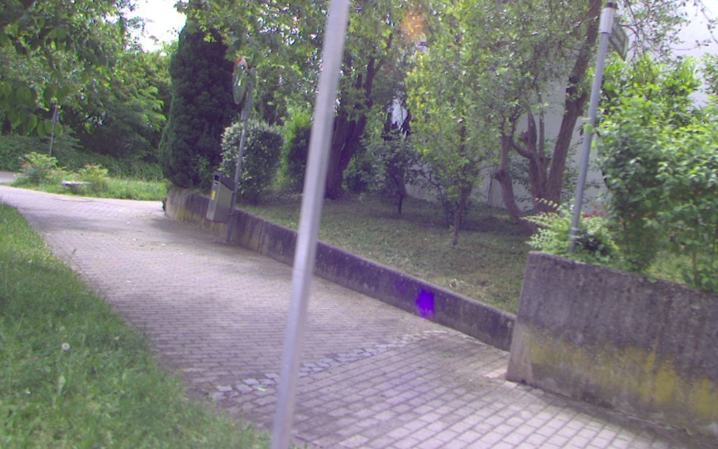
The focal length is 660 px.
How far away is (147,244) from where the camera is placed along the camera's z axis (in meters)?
10.7

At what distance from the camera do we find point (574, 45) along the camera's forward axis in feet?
24.6

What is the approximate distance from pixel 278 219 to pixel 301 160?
4.86 metres

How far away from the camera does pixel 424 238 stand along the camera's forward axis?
10.4m

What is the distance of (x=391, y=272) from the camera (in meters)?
7.97

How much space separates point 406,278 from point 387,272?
28 centimetres

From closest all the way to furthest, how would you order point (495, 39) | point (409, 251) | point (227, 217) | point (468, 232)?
point (495, 39) → point (409, 251) → point (468, 232) → point (227, 217)

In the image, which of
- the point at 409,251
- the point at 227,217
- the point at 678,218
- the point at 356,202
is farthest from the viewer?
the point at 356,202

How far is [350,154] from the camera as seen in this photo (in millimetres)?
14887

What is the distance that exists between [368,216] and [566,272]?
7439mm

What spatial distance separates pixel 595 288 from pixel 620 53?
2042 millimetres

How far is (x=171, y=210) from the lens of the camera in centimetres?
1602

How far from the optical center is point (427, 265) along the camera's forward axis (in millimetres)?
8693

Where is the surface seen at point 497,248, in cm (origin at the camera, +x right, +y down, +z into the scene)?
(206, 34, 975)

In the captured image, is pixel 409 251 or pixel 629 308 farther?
pixel 409 251

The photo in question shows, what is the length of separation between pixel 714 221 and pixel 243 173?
999 cm

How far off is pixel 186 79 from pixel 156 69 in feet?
66.5

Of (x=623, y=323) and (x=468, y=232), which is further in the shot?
(x=468, y=232)

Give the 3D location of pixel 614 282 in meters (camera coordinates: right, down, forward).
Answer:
(1.90, 0.41, 4.83)

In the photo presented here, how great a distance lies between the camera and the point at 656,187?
16.5ft

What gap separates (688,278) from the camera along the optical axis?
18.4 feet

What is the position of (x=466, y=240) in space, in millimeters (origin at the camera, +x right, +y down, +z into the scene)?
(1682, 229, 10264)

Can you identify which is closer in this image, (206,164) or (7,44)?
(7,44)
